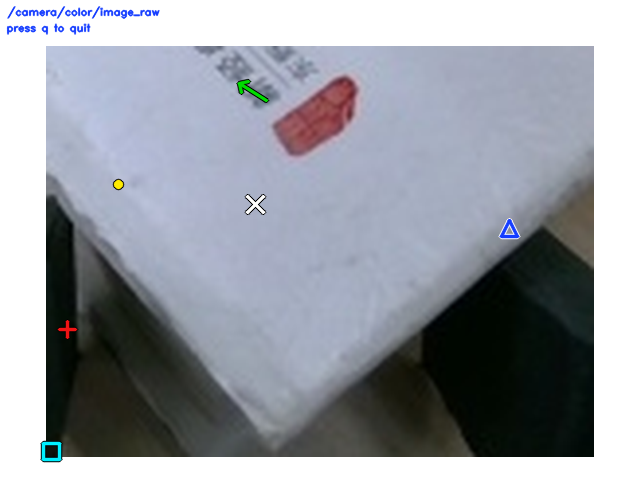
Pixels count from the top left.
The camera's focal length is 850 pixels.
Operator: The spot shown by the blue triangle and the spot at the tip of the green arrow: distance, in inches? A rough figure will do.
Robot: It comes to 1 inch.
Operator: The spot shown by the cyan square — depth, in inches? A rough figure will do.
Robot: The spot shown by the cyan square sits about 3 inches away.
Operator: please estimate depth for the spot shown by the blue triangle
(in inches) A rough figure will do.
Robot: Roughly 3 inches.
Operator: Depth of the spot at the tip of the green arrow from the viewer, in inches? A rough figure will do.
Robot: Roughly 3 inches from the viewpoint.
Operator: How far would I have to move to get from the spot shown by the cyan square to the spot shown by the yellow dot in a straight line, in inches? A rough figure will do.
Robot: I'd say 1 inch.
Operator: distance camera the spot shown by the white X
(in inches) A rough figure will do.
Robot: Estimated at 3 inches.
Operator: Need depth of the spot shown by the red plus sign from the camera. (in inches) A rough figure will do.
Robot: 3 inches.
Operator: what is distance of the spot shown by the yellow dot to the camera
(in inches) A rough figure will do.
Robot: It's about 3 inches away.
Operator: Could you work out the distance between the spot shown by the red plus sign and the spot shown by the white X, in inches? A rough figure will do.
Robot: Just about 1 inch.
